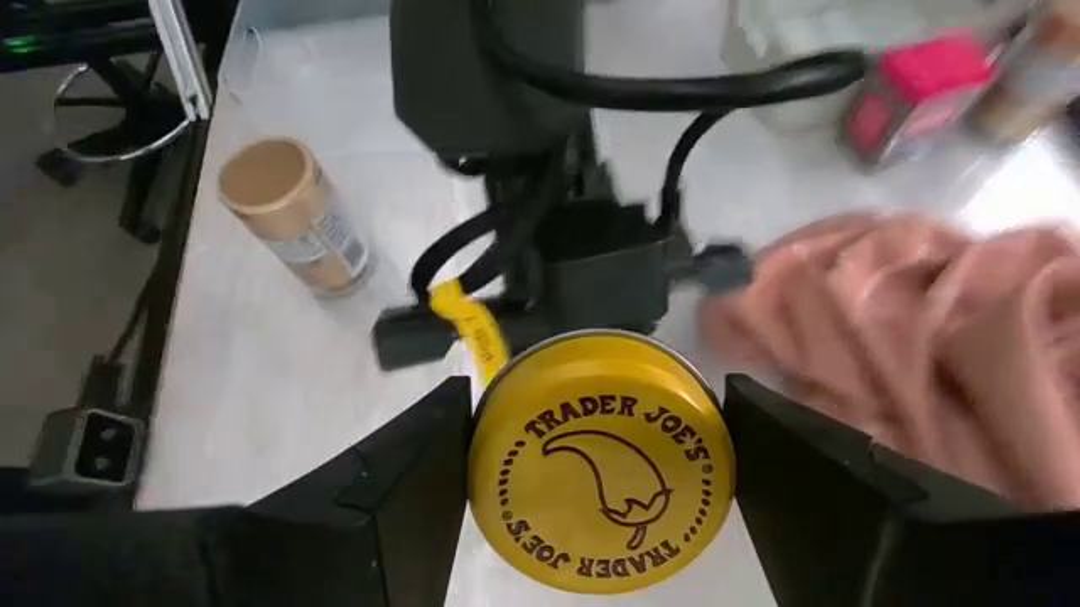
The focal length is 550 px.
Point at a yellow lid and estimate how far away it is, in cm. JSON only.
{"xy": [601, 456], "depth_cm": 9.3}
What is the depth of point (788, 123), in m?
0.45
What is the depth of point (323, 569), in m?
0.05
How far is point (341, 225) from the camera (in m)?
0.36
